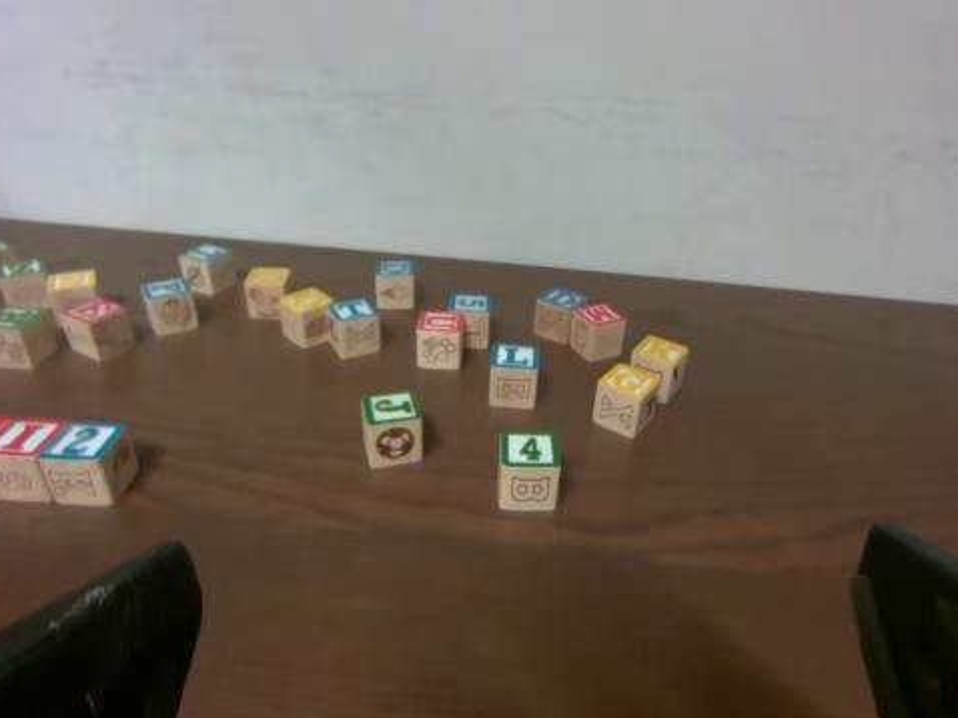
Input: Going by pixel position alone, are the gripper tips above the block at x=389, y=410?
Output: No
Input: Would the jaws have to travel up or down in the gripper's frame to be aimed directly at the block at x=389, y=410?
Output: Down
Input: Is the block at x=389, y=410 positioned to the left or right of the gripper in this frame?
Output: Left
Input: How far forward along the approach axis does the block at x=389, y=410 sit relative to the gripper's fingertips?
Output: Approx. 24 cm
